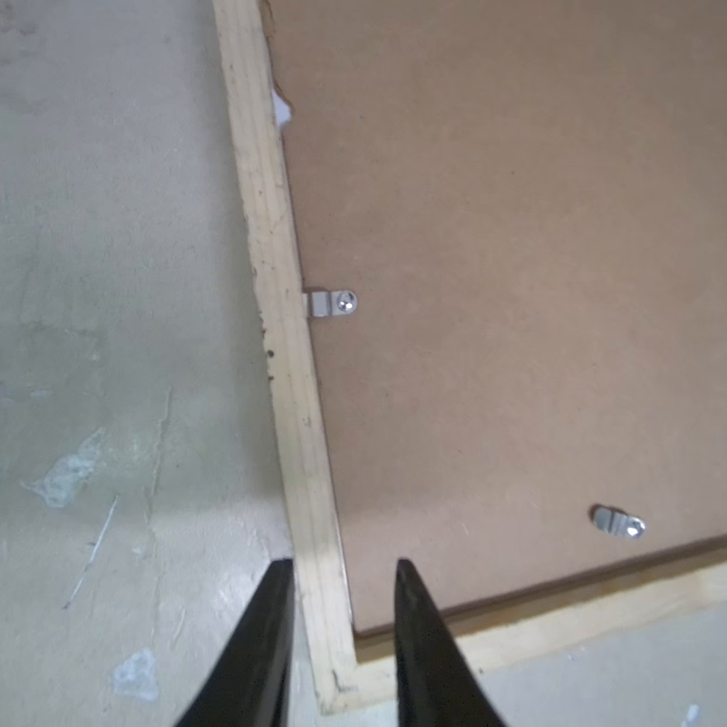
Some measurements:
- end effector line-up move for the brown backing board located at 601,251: right 105mm / up 49mm
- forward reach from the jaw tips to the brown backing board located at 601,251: 99mm
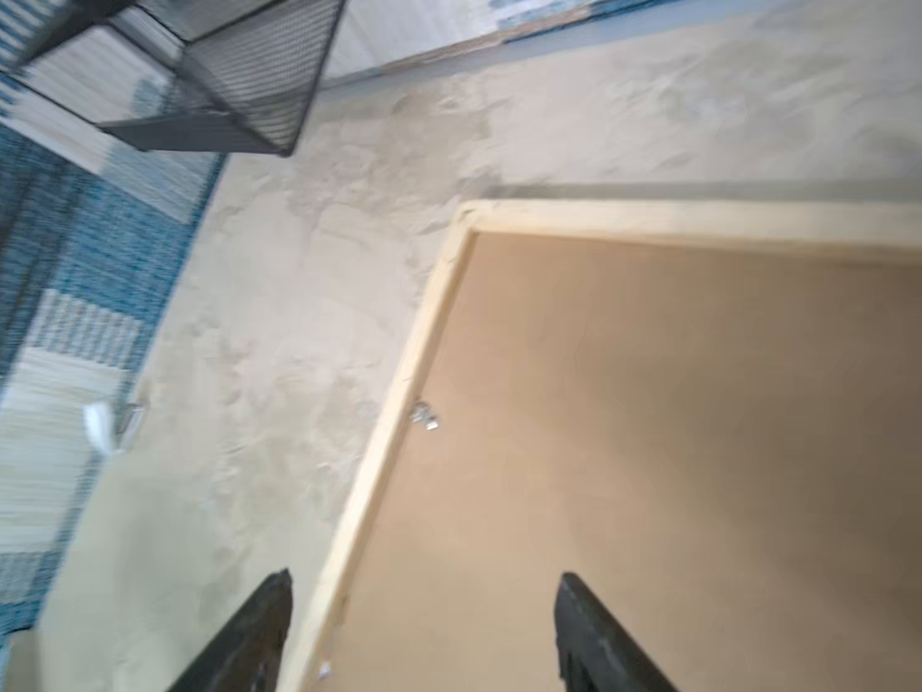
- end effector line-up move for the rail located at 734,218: right 128mm / up 61mm
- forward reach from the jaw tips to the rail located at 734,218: 113mm
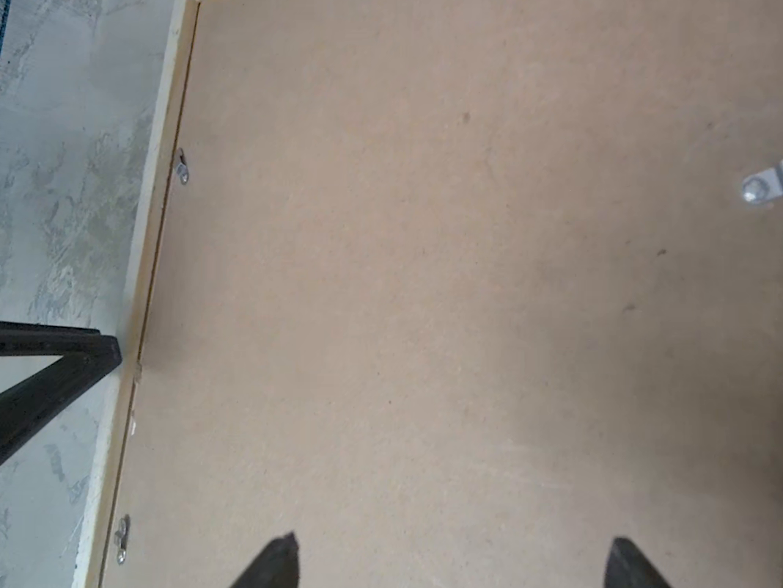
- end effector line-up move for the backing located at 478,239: right 12mm / up 20mm
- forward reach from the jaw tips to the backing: 112mm
